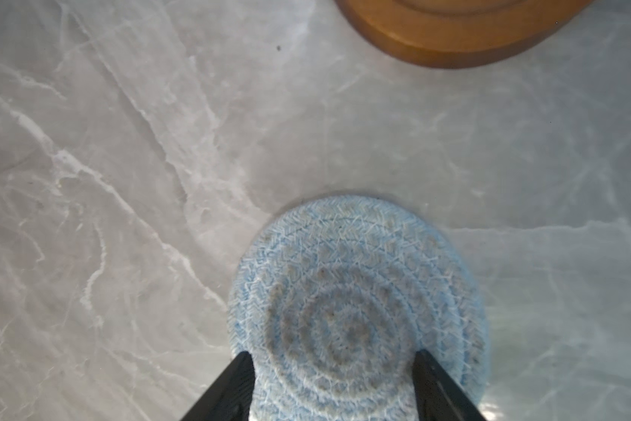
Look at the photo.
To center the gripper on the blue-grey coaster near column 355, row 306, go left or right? Right.
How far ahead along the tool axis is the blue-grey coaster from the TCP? 1.3 cm.
